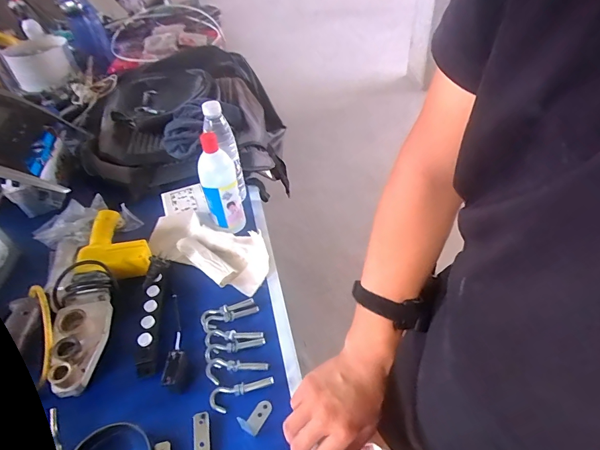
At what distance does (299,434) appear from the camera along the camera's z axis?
0.41 m

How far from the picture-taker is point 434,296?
44.1cm

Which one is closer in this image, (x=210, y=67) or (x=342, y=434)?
(x=342, y=434)

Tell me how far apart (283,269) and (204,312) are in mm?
1051

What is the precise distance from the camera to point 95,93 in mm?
1193

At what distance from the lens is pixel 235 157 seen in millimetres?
742

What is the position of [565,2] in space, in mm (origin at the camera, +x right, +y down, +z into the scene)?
(118, -99, 170)

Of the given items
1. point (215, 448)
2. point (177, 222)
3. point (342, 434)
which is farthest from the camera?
point (177, 222)

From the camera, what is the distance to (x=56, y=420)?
480 millimetres

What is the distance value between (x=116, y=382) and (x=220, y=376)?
0.15 m

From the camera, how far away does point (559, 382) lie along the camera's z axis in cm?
19.6

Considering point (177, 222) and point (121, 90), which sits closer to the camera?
point (177, 222)

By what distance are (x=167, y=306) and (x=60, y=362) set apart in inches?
6.22

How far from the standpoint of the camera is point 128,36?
66.86 inches

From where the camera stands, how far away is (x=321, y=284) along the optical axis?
5.234ft

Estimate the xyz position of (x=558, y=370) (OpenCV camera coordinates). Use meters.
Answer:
(0.133, 0.075, 0.196)

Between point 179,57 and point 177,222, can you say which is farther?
point 179,57

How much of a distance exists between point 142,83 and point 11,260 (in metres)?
0.64

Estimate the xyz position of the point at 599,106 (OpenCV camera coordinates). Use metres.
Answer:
(0.129, -0.051, 0.164)

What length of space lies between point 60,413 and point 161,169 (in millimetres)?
523

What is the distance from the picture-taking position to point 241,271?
0.67 m

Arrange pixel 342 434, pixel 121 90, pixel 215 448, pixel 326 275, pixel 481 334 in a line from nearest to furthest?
1. pixel 481 334
2. pixel 342 434
3. pixel 215 448
4. pixel 121 90
5. pixel 326 275

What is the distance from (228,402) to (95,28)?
1.55 metres
